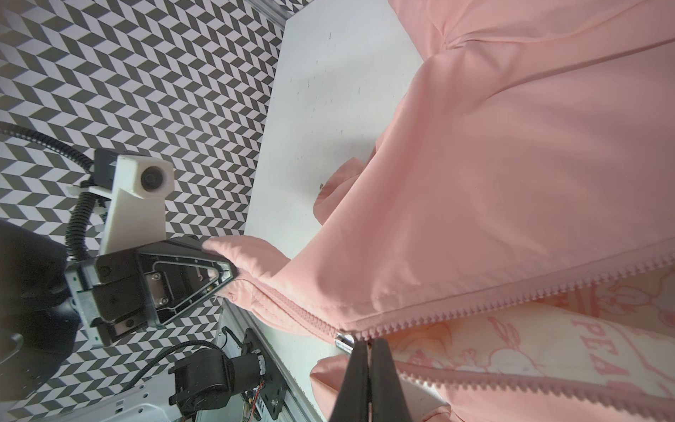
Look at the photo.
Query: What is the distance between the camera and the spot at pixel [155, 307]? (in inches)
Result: 8.5in
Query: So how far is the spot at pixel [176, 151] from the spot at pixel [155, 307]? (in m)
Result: 0.510m
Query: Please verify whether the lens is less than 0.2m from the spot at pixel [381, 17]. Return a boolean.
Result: False
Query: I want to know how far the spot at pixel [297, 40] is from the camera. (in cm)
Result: 66.9cm
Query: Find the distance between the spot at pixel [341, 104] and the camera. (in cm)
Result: 44.6cm
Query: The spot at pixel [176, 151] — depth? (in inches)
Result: 24.3in
